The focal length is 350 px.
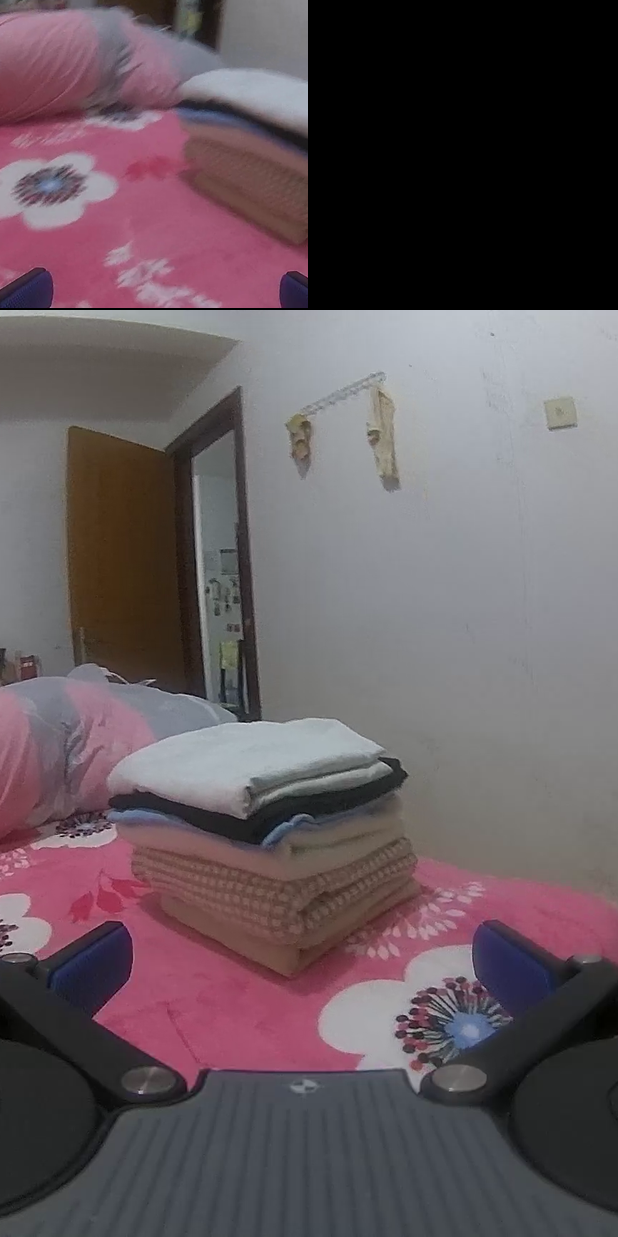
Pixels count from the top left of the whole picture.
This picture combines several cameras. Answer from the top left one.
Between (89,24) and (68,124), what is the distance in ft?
0.881

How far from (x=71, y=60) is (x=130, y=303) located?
0.625 metres

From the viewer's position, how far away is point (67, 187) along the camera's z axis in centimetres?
60.6

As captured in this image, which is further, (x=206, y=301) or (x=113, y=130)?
(x=113, y=130)

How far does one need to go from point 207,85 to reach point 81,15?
0.484 metres

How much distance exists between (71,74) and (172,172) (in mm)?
356

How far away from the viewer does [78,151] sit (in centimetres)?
73.8

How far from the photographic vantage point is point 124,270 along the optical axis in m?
0.418

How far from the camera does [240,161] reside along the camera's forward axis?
55.2cm

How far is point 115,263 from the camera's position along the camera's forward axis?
431 millimetres

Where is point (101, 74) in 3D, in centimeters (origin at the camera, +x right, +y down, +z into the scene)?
(-13.6, -20.8, 90.7)

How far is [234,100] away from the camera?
52.4 centimetres

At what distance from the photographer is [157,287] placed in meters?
0.392

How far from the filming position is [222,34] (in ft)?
6.934

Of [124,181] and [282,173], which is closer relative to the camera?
[282,173]

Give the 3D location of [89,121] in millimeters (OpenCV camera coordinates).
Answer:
(-165, -84, 903)

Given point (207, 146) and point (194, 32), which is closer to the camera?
point (207, 146)

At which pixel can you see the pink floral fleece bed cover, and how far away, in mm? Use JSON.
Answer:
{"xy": [80, 252], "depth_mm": 446}
